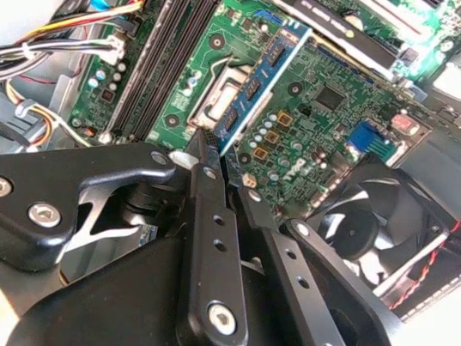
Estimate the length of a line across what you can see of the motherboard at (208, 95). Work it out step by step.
Real span ≈ 25.6 cm
Edge pixels: (80, 95), (427, 95)
Span in pixels = 427 - 80 = 347 px
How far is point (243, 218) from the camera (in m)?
0.115
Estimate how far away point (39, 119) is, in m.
0.280
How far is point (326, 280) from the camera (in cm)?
10.6
